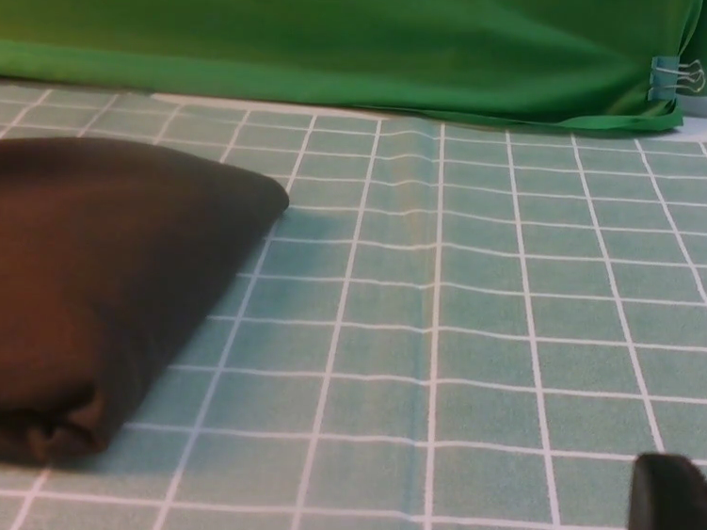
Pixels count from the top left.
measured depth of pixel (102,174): 0.46m
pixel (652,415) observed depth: 0.37m
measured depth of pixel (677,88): 0.62m
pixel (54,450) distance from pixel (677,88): 0.50m
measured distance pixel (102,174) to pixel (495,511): 0.27m
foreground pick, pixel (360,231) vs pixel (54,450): pixel (54,450)
